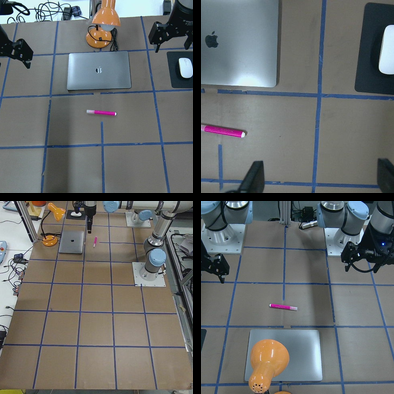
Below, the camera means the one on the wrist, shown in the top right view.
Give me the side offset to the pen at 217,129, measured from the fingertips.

23.2 centimeters to the left

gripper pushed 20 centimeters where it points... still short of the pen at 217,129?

yes

